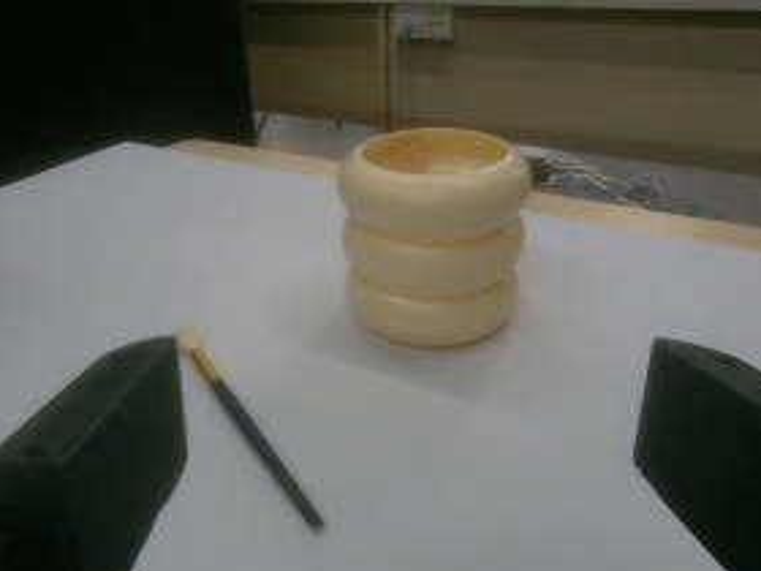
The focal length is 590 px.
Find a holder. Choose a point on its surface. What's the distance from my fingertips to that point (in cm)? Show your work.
Where the fingertips would meet: pixel (401, 360), depth ≈ 11.2 cm
Holder: pixel (433, 237), depth ≈ 29.1 cm
Forward = object depth − fingertip depth = 29.1 − 11.2 = 17.9 cm
Right of the fingertips ≈ 3.0 cm
Down from the fingertips ≈ -5.0 cm
Distance = √(forward² + right² + down²) = √(17.9² + 3.0² + (-5.0)²) = 18.8 cm
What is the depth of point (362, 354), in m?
0.33
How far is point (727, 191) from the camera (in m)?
1.98
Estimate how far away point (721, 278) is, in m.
0.39
